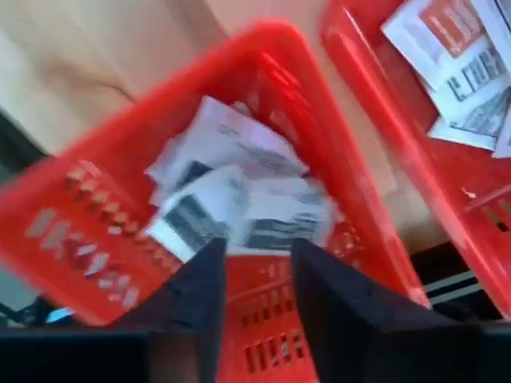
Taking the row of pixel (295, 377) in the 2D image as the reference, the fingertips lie above it.
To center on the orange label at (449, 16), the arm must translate right.
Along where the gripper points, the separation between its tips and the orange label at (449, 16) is 0.029 metres.
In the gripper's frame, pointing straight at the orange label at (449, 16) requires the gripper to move up.
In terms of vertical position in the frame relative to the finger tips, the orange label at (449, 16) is further up.
